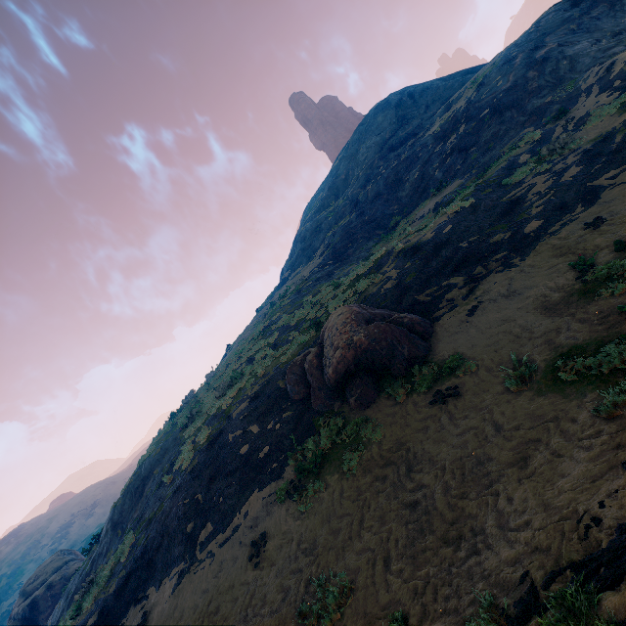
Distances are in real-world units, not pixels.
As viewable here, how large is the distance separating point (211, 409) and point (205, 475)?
160 inches

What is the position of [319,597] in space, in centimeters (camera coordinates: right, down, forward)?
(10, 454, 500)

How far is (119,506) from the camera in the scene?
1778 cm

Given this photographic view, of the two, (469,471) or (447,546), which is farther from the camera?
(469,471)

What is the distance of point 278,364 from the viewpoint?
1520cm

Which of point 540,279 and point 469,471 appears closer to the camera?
point 469,471

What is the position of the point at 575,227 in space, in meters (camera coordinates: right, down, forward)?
(8.06, -2.63, 9.61)

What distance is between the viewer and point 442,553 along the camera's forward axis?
4023 mm

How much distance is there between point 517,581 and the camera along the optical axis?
2.78m

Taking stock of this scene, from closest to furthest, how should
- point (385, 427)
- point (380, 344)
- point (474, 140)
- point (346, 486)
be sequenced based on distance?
1. point (346, 486)
2. point (385, 427)
3. point (380, 344)
4. point (474, 140)

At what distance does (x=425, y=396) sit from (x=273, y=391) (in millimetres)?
7305

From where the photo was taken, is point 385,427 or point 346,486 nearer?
point 346,486

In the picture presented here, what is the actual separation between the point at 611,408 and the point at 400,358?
5.79 m

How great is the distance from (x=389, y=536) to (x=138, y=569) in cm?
1226

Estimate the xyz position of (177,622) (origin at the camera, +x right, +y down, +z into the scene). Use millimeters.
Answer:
(-3581, 8183, 8273)

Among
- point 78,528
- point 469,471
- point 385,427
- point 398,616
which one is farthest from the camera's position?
point 78,528

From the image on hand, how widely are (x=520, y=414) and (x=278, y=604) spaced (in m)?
5.63

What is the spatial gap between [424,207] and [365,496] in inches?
785

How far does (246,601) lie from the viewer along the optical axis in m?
6.73

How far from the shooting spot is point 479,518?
13.3 feet

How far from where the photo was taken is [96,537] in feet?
62.8

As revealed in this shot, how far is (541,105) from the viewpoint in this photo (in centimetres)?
1784

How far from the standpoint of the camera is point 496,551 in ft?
11.1
